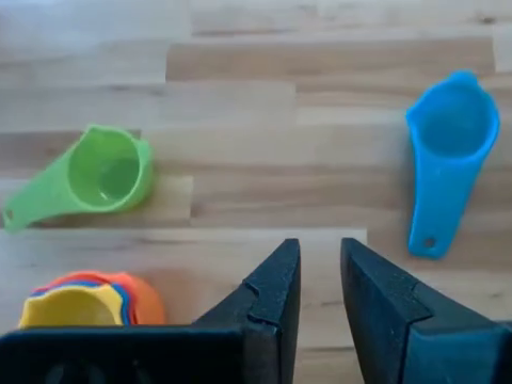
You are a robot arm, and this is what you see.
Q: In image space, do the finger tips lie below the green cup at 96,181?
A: Yes.
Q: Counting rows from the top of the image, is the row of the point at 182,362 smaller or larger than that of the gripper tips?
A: Larger.
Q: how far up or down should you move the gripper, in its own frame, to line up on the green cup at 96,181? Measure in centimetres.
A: 3.8 centimetres down.
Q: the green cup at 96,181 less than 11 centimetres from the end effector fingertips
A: No.
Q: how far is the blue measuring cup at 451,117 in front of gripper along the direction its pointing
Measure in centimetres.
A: 17.2 centimetres.
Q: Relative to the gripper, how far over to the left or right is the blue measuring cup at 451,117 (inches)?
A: 4.4 inches to the right.
